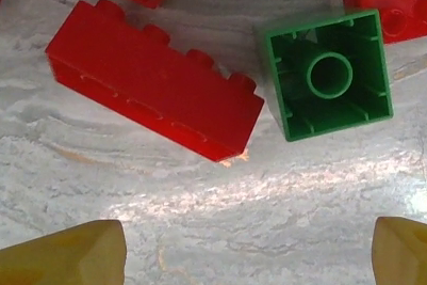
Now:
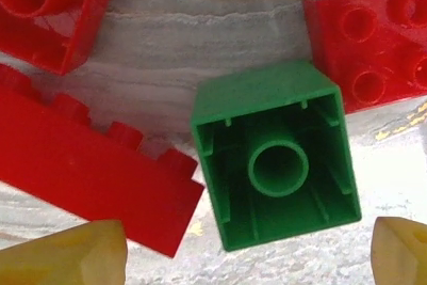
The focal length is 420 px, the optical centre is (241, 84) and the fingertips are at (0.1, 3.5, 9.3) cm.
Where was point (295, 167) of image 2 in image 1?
[341, 76]
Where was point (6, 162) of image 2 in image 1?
[114, 72]
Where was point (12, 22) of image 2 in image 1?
out of view
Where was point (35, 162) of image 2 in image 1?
[136, 74]
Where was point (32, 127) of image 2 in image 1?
[132, 46]
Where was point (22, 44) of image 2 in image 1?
out of view
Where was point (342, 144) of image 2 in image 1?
[379, 55]
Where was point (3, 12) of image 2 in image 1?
out of view
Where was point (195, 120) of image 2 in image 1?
[269, 34]
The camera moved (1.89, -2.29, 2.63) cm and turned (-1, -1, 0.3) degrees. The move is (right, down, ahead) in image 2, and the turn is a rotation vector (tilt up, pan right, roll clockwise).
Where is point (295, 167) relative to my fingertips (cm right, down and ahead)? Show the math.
Same point in image 1: (341, 76)
Lens distortion: small
Corrected for the turn = (341, 76) rotated by (1, 1, -0.3) degrees = (349, 68)
Shift in y = 68 - 167 = -99 px
Pixels from centre = 68 - 84 = -16 px
Depth = (focal length * move down - pixels from centre * move ahead) / shift = (420 * (-2.29) - (-16) * 2.63) / (-99) = (-961.8 - (-42.08)) / (-99) = -919.72 / (-99) = 9.3 cm
Right of the camera = (x - centre x) * depth / focal length = (295 - 241) * 9.3 / 420 = 1.2 cm
Down from the camera = (y - centre y) * depth / focal length = (167 - 84) * 9.3 / 420 = 1.8 cm
From the fingertips = (right, down, depth) - fingertips = (1.2, 1.8, 9.3) - (0.1, 3.5, 9.3) = (1.1, -1.7, 0.0) cm
Is that point where the fingertips would close? maybe
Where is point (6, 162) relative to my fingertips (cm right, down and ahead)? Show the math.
Same point in image 1: (114, 72)
Lens distortion: small
Corrected for the turn = (114, 72) rotated by (1, 1, -0.3) degrees = (122, 65)
Shift in x = 122 - 6 = 116 px
Pixels from centre = 122 - 241 = -119 px
Depth = (focal length * move right - pixels from centre * move ahead) / shift = (420 * 1.89 - (-119) * 2.63) / 116 = (793.8 - (-312.97)) / 116 = 1106.77 / 116 = 9.5 cm
Right of the camera = (x - centre x) * depth / focal length = (6 - 241) * 9.5 / 420 = -5.3 cm
Down from the camera = (y - centre y) * depth / focal length = (162 - 84) * 9.5 / 420 = 1.8 cm
From the fingertips = (right, down, depth) - fingertips = (-5.3, 1.8, 9.5) - (0.1, 3.5, 9.3) = (-5.4, -1.7, 0.2) cm
Is that point where the fingertips would close? no
